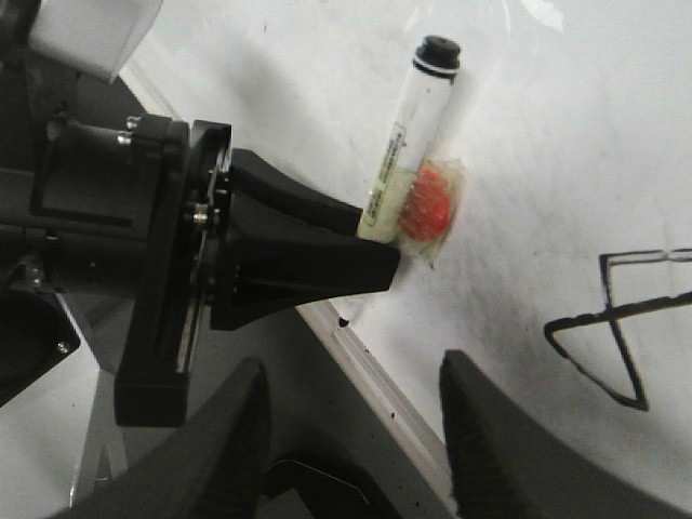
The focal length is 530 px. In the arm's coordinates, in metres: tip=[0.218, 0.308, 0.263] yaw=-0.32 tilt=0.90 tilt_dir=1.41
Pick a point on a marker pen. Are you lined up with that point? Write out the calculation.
Marker pen: pixel (434, 70)
Spot straight below the gripper: (419, 476)
Offset right in the picture ~ 0.030 m
Offset up in the picture ~ 0.108 m
Picture right, in the arm's axes = (cos(yaw), sin(yaw)) = (cos(-0.32), sin(-0.32)) = (0.949, -0.315)
Picture up, in the arm's axes = (-sin(yaw), cos(yaw)) = (0.315, 0.949)
Move = offset right * picture right + offset up * picture up = 0.030 * (0.949, -0.315) + 0.108 * (0.315, 0.949) = (0.062, 0.093) m
Target = tip + move = (0.218, 0.308) + (0.062, 0.093) = (0.280, 0.401) m
Length of the move = sqrt(0.062**2 + 0.093**2) = 0.112 m
Lined up (within 0.02 m)? 0.112 >= 0.02, so no
